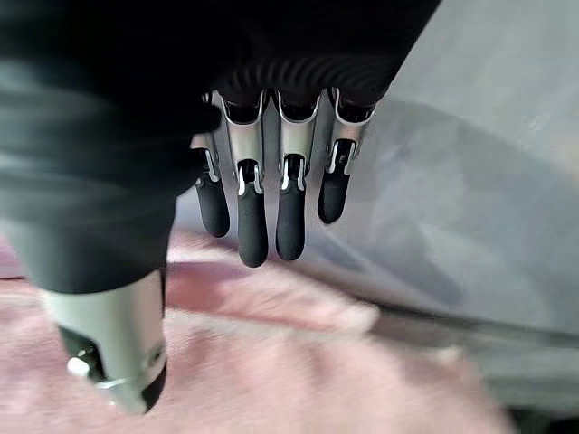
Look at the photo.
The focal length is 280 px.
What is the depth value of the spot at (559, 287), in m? approximately 0.245 metres
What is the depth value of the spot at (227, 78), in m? approximately 0.070 metres
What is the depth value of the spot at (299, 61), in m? approximately 0.075 metres
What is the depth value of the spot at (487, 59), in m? approximately 0.129 metres
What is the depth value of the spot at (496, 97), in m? approximately 0.140 metres
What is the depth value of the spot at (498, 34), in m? approximately 0.122 metres
